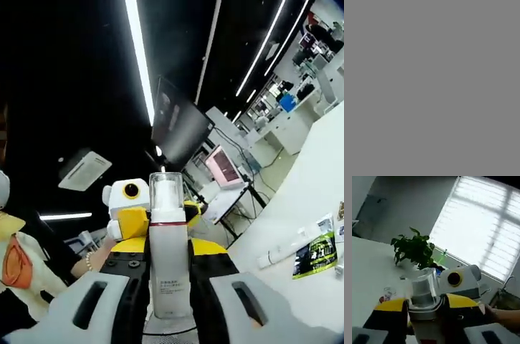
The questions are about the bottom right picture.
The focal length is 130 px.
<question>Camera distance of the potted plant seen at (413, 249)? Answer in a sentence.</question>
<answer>The estimated depth of the potted plant seen at (413, 249) from the camera is 40.4 inches.</answer>
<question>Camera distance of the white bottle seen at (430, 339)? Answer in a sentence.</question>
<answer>The estimated depth of the white bottle seen at (430, 339) from the camera is 4.1 inches.</answer>
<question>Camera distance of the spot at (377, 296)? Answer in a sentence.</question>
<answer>The estimated depth of the spot at (377, 296) from the camera is 22.3 inches.</answer>
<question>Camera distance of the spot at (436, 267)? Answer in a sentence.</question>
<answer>The estimated depth of the spot at (436, 267) from the camera is 58.6 inches.</answer>
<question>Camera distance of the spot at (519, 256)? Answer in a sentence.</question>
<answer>The estimated depth of the spot at (519, 256) from the camera is 82.5 inches.</answer>
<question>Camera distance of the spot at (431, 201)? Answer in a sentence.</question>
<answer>The estimated depth of the spot at (431, 201) from the camera is 106.1 inches.</answer>
